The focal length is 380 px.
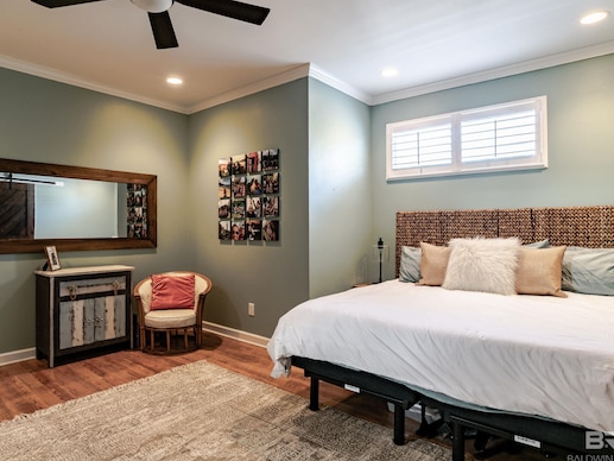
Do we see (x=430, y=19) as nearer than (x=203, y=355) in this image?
Yes

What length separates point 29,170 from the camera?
339 centimetres

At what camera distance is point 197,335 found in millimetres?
3787

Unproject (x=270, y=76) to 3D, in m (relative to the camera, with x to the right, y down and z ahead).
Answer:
(-0.38, -1.57, 3.84)

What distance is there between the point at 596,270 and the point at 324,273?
2188mm

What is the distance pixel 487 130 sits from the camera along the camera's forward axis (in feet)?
12.6

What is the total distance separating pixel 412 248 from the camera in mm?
3845

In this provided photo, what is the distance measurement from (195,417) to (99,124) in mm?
3175

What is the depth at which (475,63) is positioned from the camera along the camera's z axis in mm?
3623

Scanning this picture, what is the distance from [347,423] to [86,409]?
174 centimetres

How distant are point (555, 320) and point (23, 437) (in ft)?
10.1

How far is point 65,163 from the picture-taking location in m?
3.66

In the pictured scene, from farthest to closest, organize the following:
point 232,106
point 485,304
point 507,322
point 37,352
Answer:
point 232,106 → point 37,352 → point 485,304 → point 507,322

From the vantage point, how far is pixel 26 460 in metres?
1.91

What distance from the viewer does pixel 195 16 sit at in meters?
2.67

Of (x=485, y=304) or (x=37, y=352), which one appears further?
(x=37, y=352)

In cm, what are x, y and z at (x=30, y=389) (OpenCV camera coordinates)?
(-212, 121, 277)

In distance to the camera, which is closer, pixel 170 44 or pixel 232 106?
pixel 170 44

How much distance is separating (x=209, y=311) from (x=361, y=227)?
2.09m

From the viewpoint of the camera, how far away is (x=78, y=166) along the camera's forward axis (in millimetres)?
3752

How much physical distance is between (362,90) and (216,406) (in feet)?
11.6

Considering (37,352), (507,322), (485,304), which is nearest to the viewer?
(507,322)

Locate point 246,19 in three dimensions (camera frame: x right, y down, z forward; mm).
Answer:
(-348, -1197, 2128)
